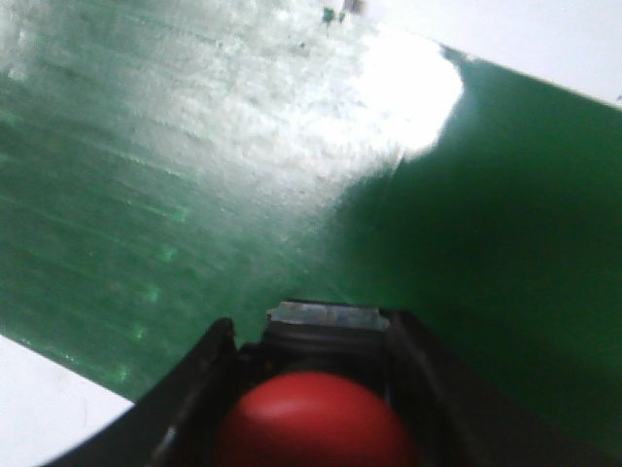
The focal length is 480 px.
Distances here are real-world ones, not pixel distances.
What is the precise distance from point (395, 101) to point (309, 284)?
0.063 m

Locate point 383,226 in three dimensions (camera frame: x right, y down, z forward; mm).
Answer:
(23, 1, 149)

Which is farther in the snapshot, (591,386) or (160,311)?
(160,311)

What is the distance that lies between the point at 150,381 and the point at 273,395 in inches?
3.86

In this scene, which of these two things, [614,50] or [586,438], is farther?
[614,50]

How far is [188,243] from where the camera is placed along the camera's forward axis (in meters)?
0.161

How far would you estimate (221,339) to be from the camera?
100mm

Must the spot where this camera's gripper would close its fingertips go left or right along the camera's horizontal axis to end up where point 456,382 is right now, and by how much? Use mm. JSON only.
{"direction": "right", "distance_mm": 22}

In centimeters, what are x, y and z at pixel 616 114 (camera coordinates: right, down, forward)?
(8.6, -3.0, 13.5)

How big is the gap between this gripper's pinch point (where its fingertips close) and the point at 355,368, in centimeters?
1.6

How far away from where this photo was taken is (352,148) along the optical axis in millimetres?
149

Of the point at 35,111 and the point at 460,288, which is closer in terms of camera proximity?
the point at 460,288

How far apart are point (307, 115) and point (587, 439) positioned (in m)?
0.129

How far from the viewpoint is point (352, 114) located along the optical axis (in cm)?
14.8

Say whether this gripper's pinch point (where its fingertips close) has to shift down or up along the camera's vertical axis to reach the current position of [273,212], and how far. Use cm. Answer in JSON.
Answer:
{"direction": "up", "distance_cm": 3.5}

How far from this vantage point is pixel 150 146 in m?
0.161

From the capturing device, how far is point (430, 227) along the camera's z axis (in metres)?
0.146

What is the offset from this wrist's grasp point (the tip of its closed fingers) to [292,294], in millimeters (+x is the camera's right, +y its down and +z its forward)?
(-8, -8, 39)

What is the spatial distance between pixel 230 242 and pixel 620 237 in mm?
116

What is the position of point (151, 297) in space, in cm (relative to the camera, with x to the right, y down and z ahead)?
(-5.4, 2.6, 16.5)

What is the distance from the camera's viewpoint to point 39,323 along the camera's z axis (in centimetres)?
17.3

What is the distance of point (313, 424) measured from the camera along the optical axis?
8.2 centimetres

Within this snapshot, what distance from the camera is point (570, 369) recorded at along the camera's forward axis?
0.143 m

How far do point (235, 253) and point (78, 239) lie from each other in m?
0.057

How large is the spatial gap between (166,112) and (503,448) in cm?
13.7
